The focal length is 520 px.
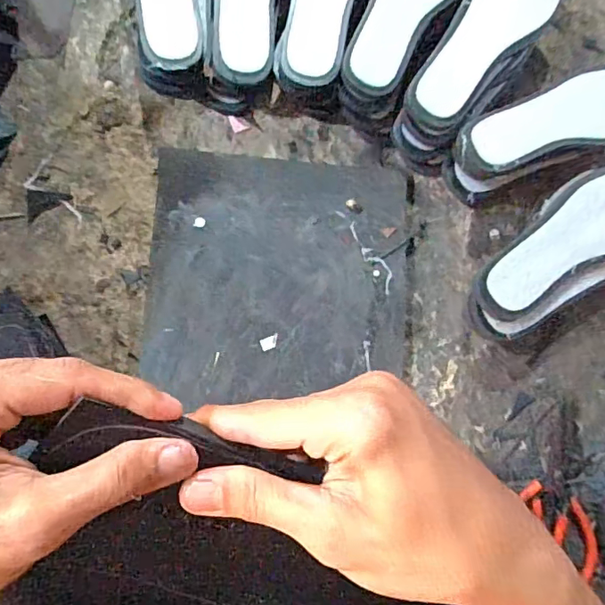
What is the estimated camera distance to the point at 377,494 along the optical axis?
0.185 m

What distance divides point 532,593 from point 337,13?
59.2 centimetres

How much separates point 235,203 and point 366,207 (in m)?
0.153

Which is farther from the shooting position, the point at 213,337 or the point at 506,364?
the point at 506,364

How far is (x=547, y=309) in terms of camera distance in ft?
1.908

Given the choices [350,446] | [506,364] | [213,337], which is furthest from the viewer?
[506,364]

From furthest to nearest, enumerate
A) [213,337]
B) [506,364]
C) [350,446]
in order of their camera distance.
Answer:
1. [506,364]
2. [213,337]
3. [350,446]

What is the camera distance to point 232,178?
23.79 inches

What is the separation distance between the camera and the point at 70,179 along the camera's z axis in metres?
0.566

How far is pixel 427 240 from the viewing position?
24.97 inches

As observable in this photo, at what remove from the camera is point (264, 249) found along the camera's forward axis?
0.590m

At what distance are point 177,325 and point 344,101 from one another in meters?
0.325

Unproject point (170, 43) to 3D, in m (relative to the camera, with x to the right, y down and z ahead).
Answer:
(-0.145, -0.282, 0.562)

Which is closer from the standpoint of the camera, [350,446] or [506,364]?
[350,446]

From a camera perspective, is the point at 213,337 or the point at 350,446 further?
the point at 213,337

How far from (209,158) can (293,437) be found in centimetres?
47.6

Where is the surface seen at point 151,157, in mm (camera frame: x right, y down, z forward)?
(-177, -169, 595)

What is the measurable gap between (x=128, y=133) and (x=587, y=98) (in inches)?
22.15

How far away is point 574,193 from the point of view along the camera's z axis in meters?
0.608

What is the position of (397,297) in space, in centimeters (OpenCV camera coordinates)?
(10.7, -0.5, 60.1)

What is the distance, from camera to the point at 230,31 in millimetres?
579

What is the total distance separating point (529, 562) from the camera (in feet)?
0.630

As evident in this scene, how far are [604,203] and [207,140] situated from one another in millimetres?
455
